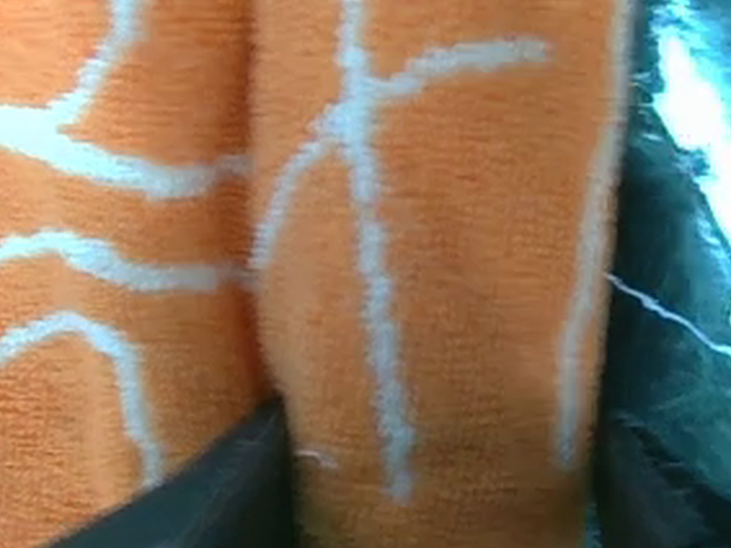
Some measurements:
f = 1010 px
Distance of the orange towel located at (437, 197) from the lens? 0.118 meters
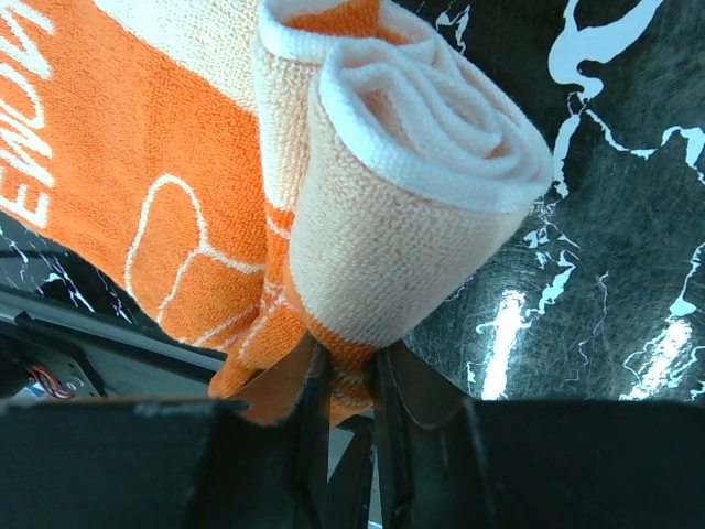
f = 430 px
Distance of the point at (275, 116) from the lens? 0.104 meters
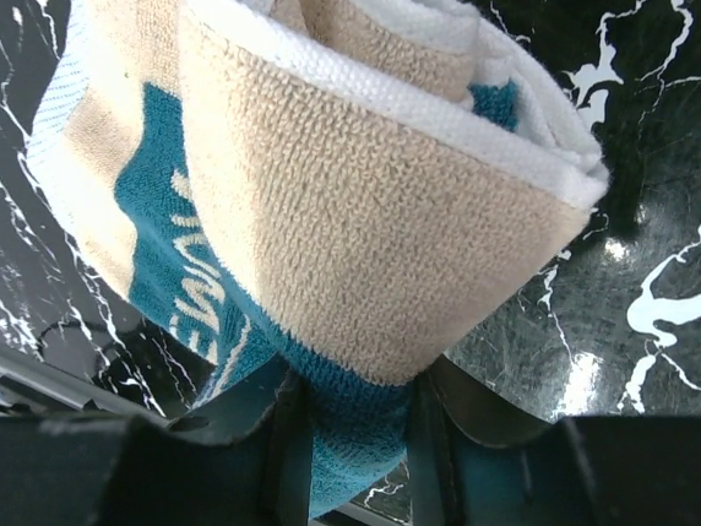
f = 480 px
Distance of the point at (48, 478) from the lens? 0.032 meters
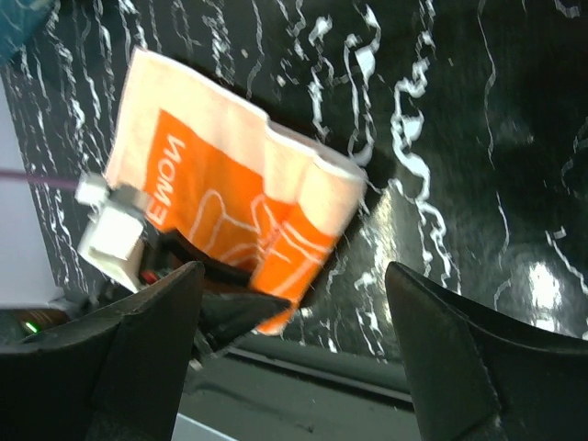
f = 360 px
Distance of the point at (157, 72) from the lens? 0.392 meters
